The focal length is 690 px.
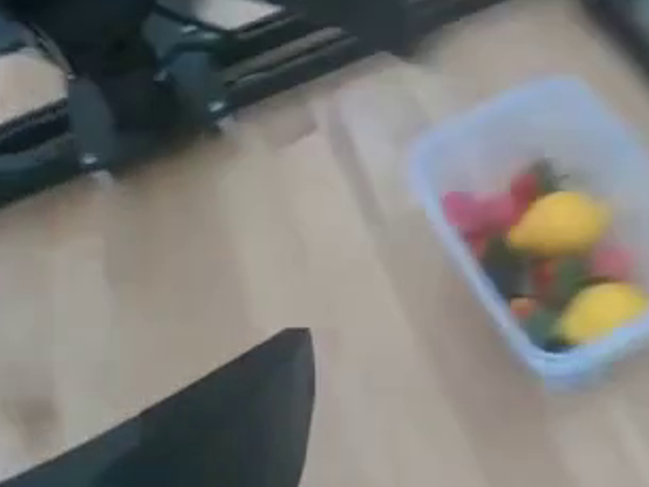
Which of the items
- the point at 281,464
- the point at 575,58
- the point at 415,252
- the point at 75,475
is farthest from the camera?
the point at 575,58

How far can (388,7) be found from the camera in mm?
178

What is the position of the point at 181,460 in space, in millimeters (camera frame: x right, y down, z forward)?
(-14, 22, 72)

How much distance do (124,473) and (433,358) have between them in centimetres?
37.3

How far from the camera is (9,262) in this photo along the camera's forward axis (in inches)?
22.36

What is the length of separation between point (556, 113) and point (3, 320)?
1.360ft

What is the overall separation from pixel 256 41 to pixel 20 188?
221 mm

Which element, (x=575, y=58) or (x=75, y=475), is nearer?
(x=75, y=475)

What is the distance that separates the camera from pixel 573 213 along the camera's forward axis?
1.328ft

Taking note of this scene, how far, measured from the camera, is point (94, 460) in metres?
0.071

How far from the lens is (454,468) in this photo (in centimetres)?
38.4

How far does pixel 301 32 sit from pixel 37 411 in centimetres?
35.3

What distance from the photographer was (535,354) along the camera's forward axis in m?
0.329

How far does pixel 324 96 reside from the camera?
22.79 inches

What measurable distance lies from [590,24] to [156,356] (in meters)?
0.421

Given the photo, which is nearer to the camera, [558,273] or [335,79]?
[558,273]

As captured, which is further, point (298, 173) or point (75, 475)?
point (298, 173)

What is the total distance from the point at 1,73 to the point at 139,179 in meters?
0.210

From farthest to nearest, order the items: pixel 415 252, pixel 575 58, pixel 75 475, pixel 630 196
pixel 575 58, pixel 415 252, pixel 630 196, pixel 75 475

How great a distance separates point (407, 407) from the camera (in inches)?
16.28

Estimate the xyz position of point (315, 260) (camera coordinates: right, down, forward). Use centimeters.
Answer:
(-0.4, 1.2, 49.1)

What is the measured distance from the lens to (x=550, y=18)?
1.841 ft

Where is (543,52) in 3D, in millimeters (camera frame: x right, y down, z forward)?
(177, -155, 542)
